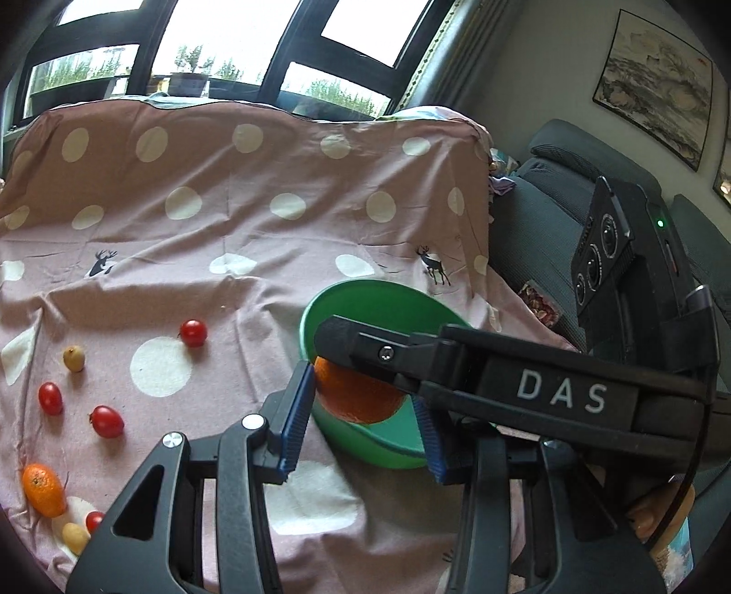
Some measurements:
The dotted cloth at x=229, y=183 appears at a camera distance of 17 inches.
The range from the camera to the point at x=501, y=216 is 29 inches.
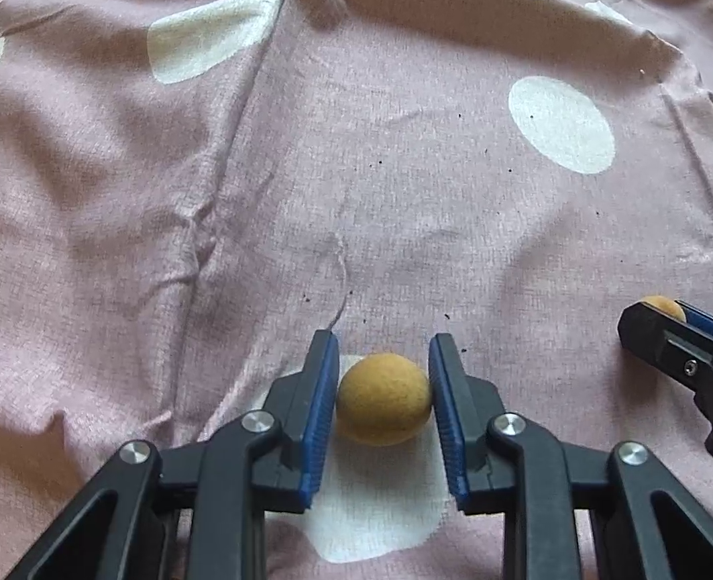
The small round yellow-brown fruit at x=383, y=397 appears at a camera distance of 4 inches.
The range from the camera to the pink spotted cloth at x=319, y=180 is 6 inches.
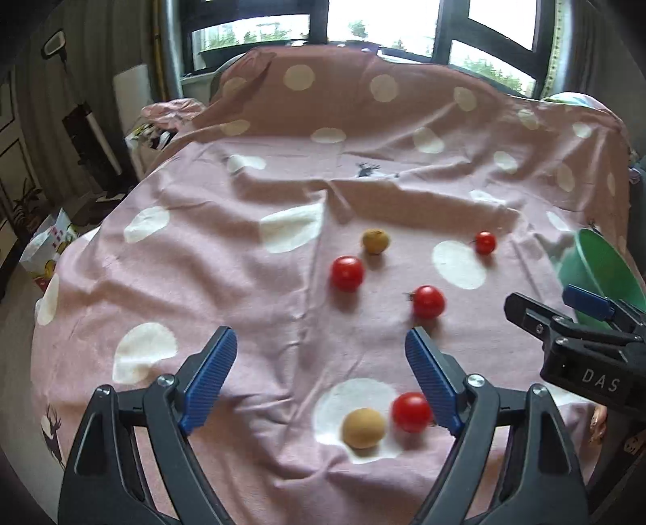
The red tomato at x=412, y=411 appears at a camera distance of 5 inches.
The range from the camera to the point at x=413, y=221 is 11 inches.
